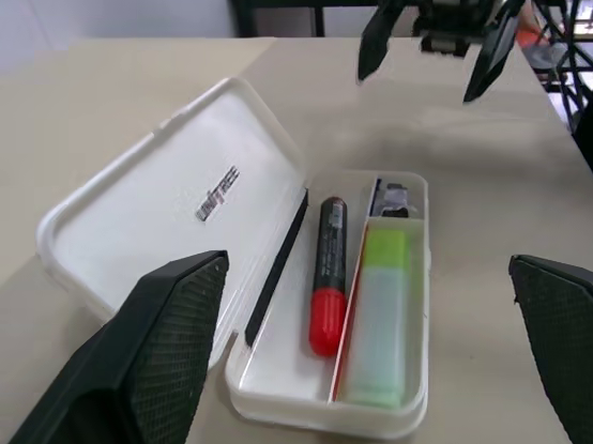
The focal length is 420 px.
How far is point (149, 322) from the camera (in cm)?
6.4
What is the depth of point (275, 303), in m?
0.225
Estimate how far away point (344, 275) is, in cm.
23.3
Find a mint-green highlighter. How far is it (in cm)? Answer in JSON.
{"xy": [379, 312], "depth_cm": 21.0}
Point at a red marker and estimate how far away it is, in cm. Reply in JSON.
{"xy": [327, 273], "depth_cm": 22.7}
